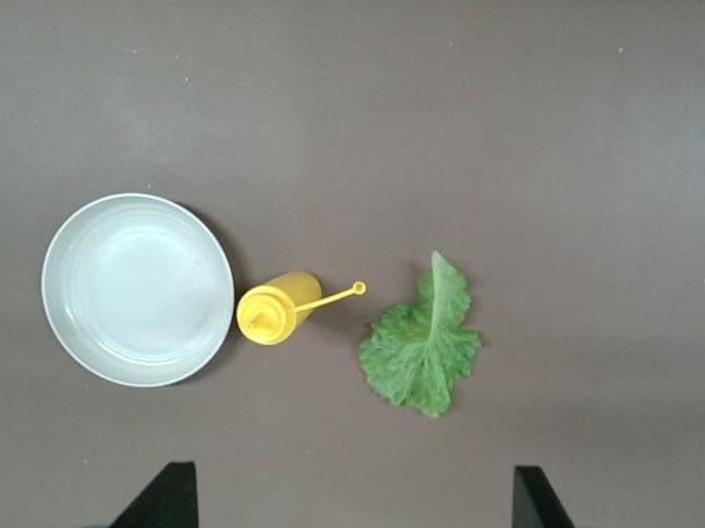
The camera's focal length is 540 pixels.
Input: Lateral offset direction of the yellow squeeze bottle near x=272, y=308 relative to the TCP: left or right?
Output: left
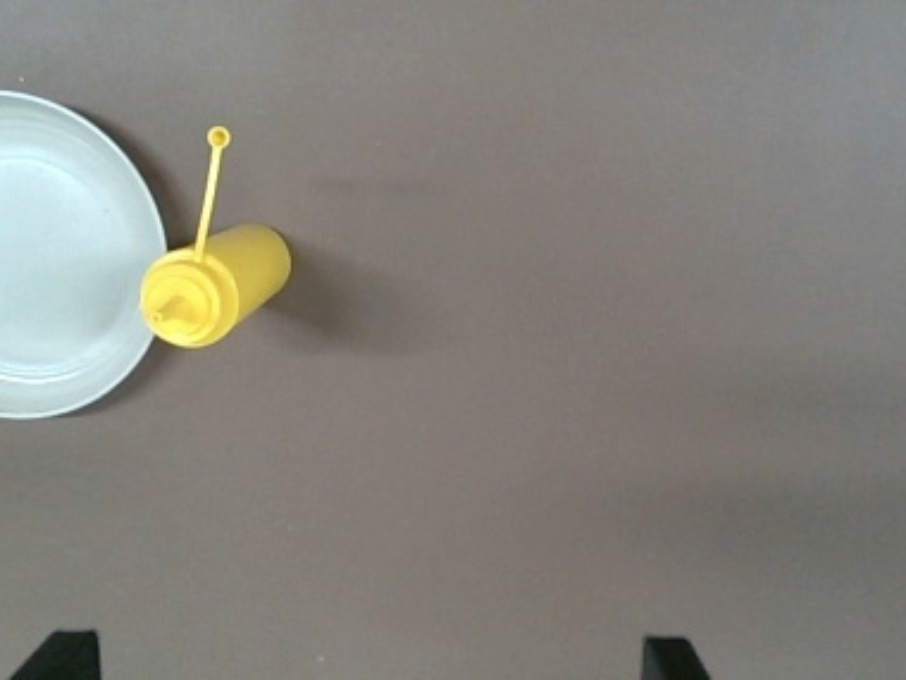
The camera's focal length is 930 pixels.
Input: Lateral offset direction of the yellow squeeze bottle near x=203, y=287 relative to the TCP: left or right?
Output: left
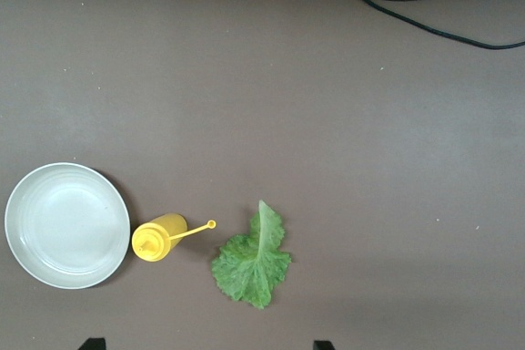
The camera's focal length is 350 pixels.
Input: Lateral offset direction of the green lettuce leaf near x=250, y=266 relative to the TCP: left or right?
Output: right
